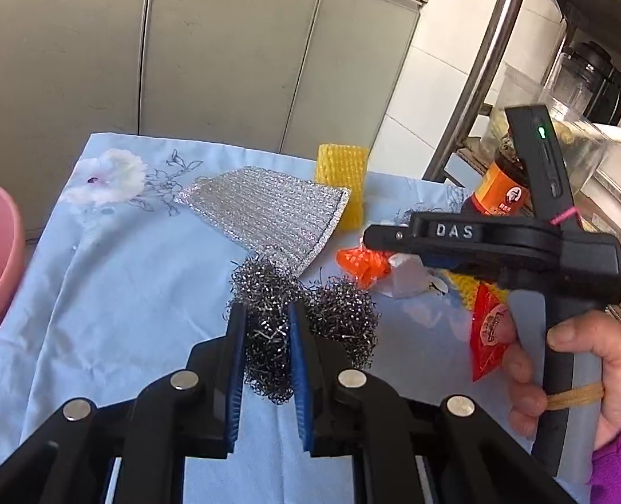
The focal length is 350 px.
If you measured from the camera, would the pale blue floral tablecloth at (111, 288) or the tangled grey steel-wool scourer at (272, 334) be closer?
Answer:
The tangled grey steel-wool scourer
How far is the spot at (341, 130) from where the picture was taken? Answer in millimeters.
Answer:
About 1034 millimeters
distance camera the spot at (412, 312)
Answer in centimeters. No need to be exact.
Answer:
About 28 centimeters
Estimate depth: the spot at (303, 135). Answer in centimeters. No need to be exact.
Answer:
About 96 centimeters
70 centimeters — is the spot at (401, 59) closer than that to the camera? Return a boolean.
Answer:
False
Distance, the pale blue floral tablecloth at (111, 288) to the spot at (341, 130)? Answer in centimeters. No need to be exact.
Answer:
About 94 centimeters
